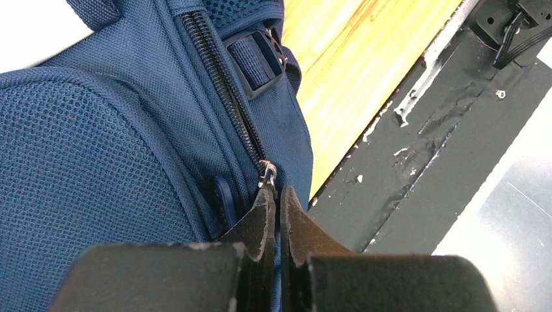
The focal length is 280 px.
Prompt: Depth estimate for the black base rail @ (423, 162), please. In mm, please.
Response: roughly 247 millimeters

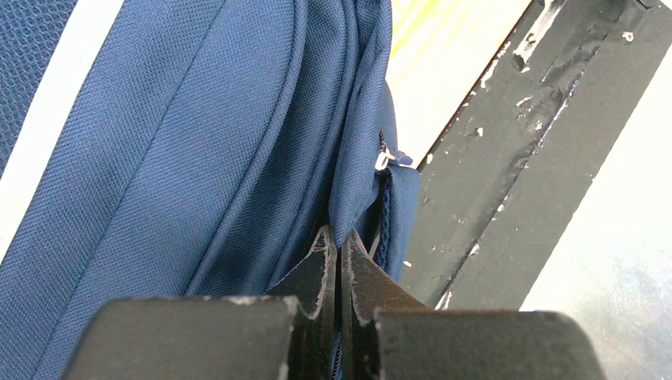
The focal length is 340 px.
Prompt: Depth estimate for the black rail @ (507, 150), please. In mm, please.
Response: roughly 243 millimeters

